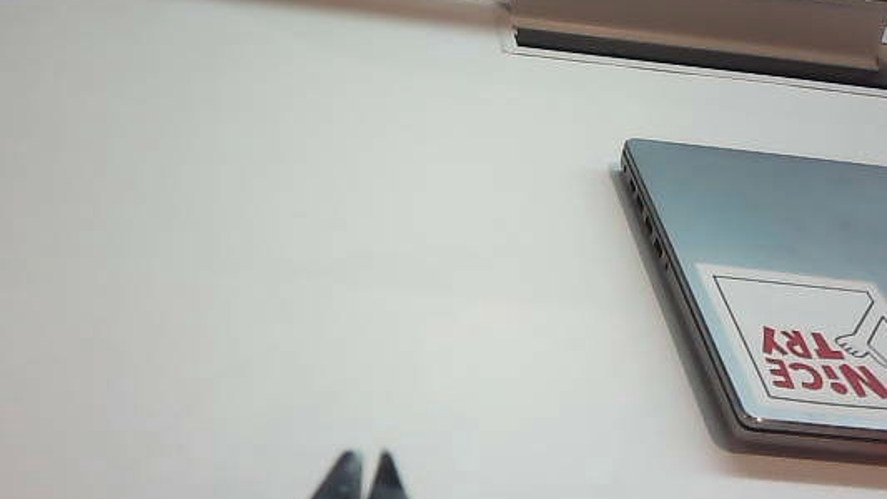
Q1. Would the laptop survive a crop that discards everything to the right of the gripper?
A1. No

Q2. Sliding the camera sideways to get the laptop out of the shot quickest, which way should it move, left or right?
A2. Left

